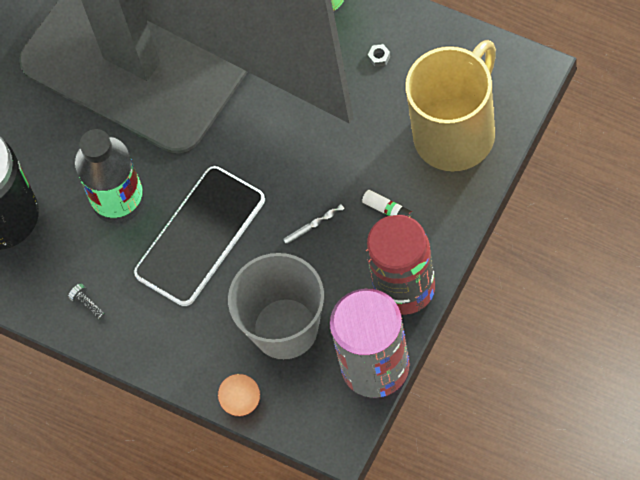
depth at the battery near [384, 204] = 7.9 ft
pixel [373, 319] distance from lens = 7.3 ft
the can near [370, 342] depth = 7.3 ft
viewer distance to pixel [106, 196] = 7.8 ft
